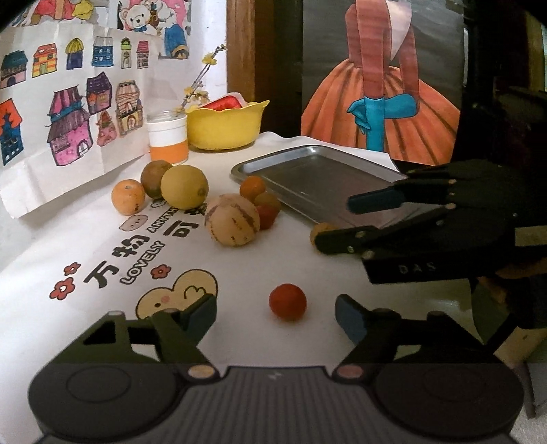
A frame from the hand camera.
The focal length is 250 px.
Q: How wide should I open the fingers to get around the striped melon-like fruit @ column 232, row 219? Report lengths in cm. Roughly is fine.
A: roughly 5 centimetres
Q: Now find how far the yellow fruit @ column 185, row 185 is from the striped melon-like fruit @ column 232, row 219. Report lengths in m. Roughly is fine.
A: Straight line: 0.10 metres.
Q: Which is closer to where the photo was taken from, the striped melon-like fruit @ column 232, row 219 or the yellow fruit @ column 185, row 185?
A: Looks like the striped melon-like fruit.
